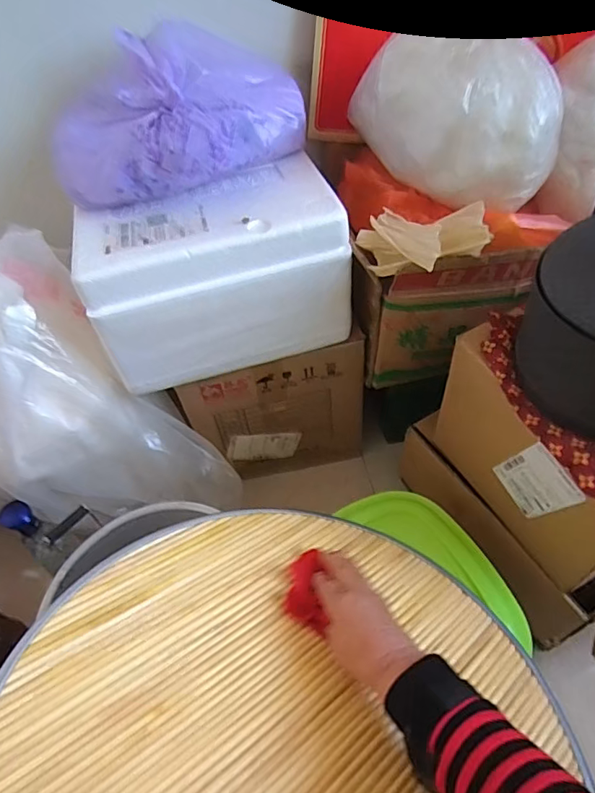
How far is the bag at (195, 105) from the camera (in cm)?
65.1
